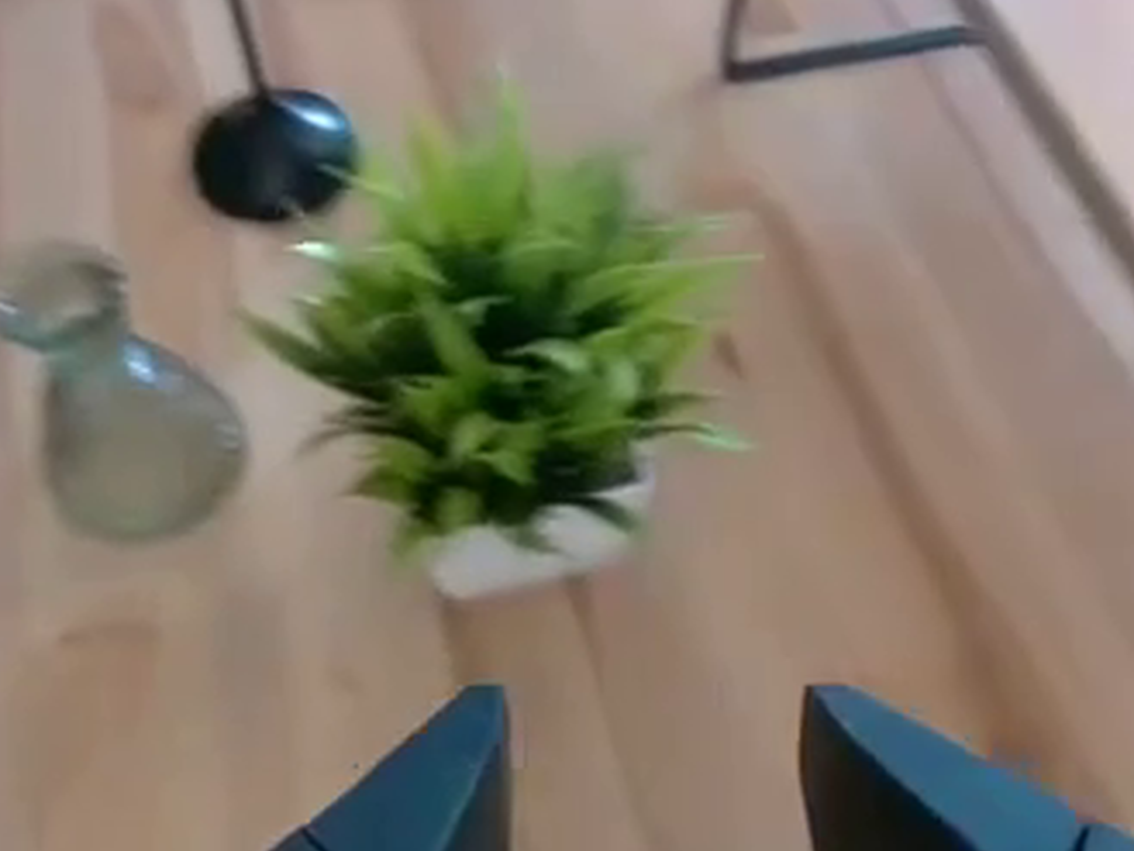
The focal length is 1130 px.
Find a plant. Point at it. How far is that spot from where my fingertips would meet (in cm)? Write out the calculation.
Where the fingertips would meet: pixel (684, 744), depth ≈ 10.9 cm
Plant: pixel (504, 322), depth ≈ 26.3 cm
Forward = object depth - fingertip depth = 26.3 - 10.9 = 15.4 cm
Right of the fingertips ≈ -2.7 cm
Down from the fingertips ≈ -7.3 cm
Total distance = √(forward² + right² + down²) = √(15.4² + (-2.7)² + (-7.3)²) = 17.3 cm
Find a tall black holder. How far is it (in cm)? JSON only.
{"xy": [277, 142], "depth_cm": 44.2}
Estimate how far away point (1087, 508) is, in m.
0.40
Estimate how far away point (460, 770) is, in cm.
8.5
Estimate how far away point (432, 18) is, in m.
0.51
